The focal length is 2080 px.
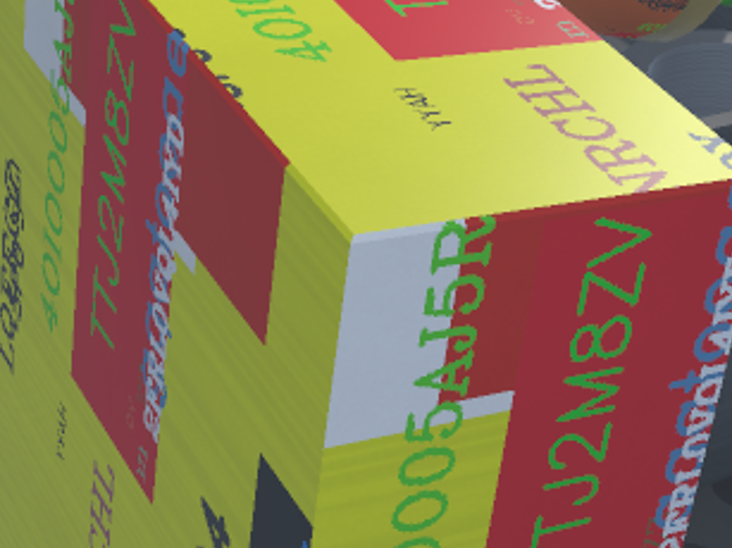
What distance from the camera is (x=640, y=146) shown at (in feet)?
0.951

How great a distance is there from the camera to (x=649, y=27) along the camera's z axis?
684mm

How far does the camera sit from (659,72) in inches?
27.85

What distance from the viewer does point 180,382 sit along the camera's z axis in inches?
12.61

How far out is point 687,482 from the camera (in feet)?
1.030
